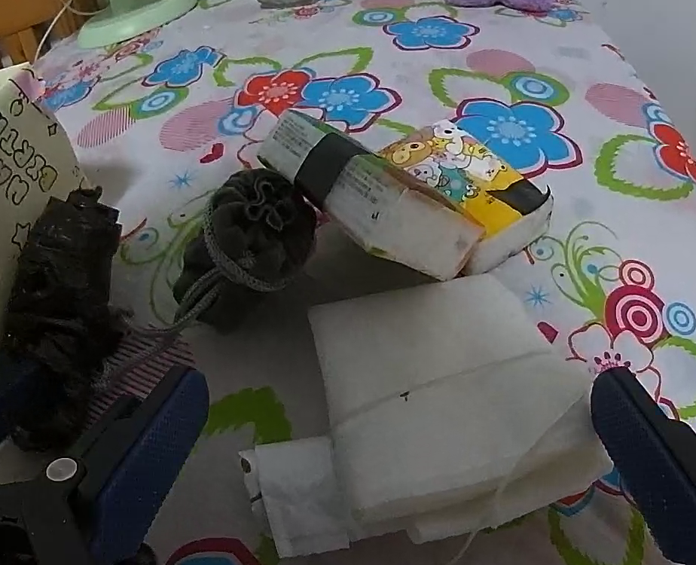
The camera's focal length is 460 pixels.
farther from camera: the point at (x=648, y=474) or the folded white cloth near (x=425, y=348)?
Comparing the point at (x=648, y=474) with the folded white cloth near (x=425, y=348), the object at greater depth is the folded white cloth near (x=425, y=348).
Estimate depth: the flowered worktop near (x=478, y=77).
From the lens, the flowered worktop near (x=478, y=77) is about 29.7 centimetres away.
Please verify whether the lens is less than 40 centimetres from the point at (x=577, y=244).
yes
How much more remote from the camera is the point at (x=46, y=138) than the point at (x=72, y=418)?
The depth gap between the point at (x=72, y=418) and the farther point at (x=46, y=138) is 3.2 centimetres.
I'm trying to tell which is farther from the camera, the tissue pack near (x=403, y=205) or the point at (x=74, y=38).
Of the tissue pack near (x=403, y=205) and the point at (x=74, y=38), the one sitting further away is the point at (x=74, y=38).
